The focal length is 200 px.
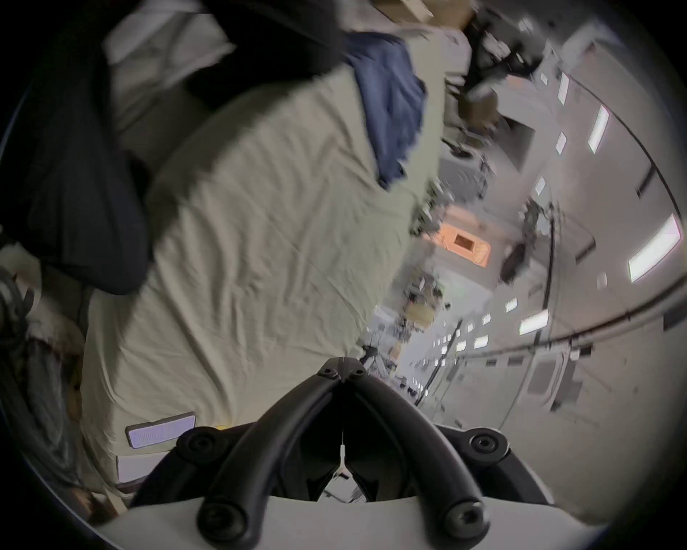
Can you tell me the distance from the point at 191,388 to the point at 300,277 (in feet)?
0.968

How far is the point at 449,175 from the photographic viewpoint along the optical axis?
2377 millimetres

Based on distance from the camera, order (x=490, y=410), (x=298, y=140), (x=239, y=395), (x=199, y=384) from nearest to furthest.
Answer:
(x=298, y=140) → (x=199, y=384) → (x=239, y=395) → (x=490, y=410)

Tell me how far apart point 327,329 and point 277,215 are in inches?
16.51

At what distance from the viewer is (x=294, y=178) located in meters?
0.264

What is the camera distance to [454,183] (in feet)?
7.944

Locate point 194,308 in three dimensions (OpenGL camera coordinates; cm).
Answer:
(-19.5, -4.4, -22.1)

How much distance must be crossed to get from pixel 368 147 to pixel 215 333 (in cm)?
43.0

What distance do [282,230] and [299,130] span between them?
147 mm

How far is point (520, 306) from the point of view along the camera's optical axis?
18.630 feet

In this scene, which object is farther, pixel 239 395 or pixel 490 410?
pixel 490 410

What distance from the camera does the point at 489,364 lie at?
561.8cm

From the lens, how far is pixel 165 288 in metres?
0.177

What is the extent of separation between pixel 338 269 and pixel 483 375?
311.24 inches

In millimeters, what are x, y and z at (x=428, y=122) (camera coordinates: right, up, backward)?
(294, 528, -541)

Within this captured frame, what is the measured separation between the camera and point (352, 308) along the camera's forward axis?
69.7cm

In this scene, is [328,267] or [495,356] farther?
[495,356]

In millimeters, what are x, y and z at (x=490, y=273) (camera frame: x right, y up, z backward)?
(5411, 81, -6335)

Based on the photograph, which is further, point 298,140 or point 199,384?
point 199,384

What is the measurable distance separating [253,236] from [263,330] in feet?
0.629

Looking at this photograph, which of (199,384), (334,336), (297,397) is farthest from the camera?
(334,336)

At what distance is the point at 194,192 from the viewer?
167mm

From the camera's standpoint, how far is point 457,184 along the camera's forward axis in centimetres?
239.9
